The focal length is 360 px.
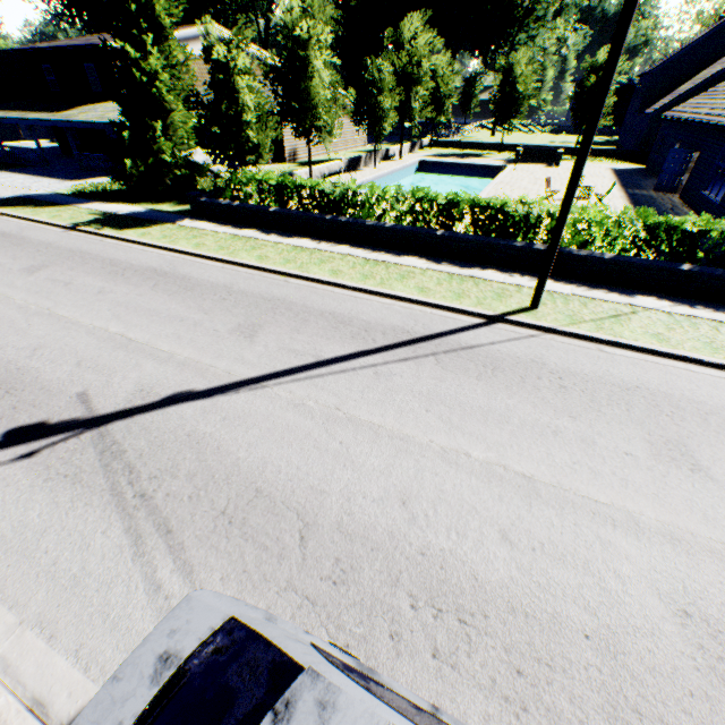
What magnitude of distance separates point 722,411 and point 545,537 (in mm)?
4512

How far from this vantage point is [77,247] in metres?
12.5

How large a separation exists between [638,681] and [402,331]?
20.7 feet

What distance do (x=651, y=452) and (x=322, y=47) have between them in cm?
2079

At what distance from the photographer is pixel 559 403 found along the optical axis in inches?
247

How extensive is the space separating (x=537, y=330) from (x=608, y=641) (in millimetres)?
6142

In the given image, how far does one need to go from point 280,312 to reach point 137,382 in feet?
11.4

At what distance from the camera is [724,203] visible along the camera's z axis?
48.0ft

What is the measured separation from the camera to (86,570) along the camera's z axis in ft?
13.1

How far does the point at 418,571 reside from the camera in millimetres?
4020

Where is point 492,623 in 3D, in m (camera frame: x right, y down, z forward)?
(1.30, 2.61, 3.63)

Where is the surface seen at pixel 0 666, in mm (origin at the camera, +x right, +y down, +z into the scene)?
(-3323, 2793, 3328)

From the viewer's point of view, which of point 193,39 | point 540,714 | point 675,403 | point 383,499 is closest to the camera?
point 540,714

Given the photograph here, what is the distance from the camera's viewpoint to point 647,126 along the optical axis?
33.1 meters

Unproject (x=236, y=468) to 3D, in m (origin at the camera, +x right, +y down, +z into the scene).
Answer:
(-1.78, 1.49, 5.11)

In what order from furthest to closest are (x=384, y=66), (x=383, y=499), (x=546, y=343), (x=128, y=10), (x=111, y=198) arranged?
(x=384, y=66) > (x=111, y=198) > (x=128, y=10) > (x=546, y=343) > (x=383, y=499)

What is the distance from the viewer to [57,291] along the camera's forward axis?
380 inches

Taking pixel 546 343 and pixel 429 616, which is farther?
pixel 546 343

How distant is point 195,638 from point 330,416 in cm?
365

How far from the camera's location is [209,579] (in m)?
3.94

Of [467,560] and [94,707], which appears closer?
[94,707]

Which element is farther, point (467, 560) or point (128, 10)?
point (128, 10)

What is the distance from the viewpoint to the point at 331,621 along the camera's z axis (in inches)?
143
